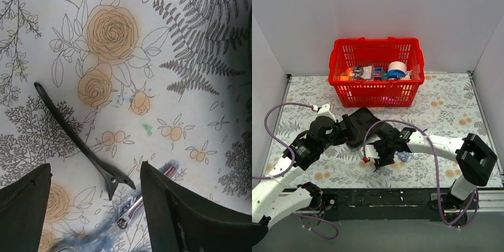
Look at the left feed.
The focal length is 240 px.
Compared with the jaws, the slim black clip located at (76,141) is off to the left.
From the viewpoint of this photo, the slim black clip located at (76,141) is 191 millimetres away.
